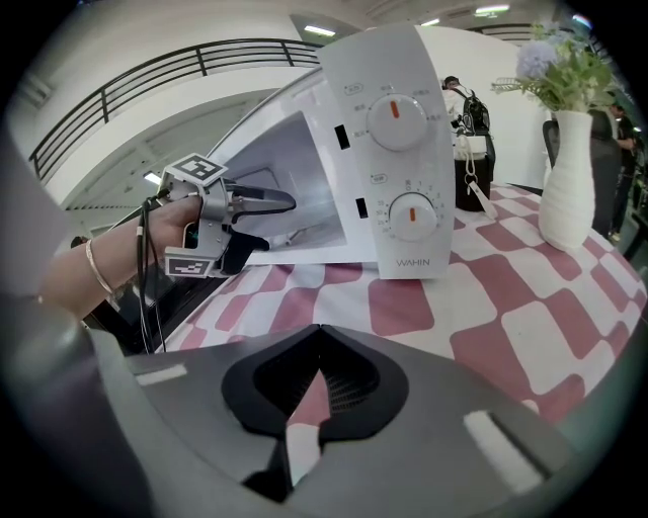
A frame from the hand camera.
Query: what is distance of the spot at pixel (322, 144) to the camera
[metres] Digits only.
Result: 0.14
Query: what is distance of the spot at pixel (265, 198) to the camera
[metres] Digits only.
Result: 0.19
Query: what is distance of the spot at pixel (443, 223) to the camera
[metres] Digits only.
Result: 0.11
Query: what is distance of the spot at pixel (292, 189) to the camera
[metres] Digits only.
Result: 0.48
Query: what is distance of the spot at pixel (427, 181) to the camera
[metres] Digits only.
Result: 0.10
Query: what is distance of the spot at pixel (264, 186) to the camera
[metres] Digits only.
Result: 0.43
